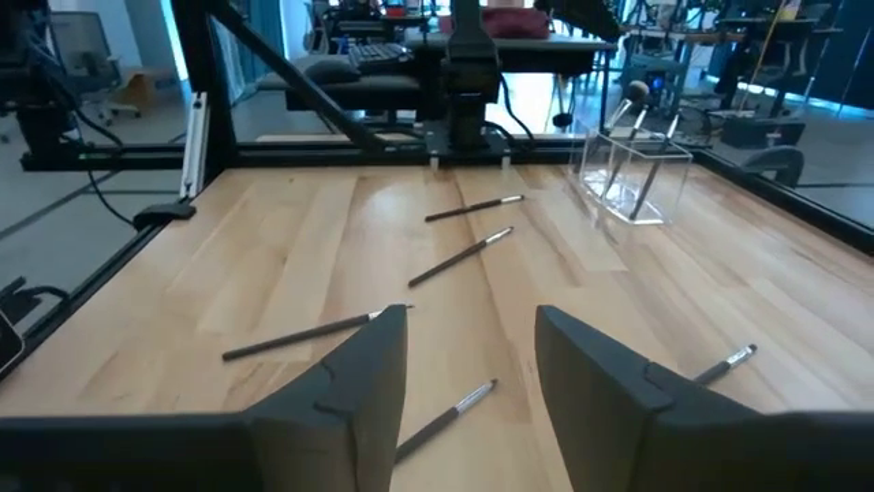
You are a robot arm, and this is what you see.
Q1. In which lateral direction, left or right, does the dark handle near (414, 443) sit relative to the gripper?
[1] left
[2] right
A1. 1

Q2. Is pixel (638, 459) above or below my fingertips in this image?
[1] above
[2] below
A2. 2

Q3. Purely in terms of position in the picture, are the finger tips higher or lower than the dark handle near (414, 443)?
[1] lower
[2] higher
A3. 2

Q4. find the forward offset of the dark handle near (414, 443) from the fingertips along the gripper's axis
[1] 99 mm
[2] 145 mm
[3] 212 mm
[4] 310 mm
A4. 1

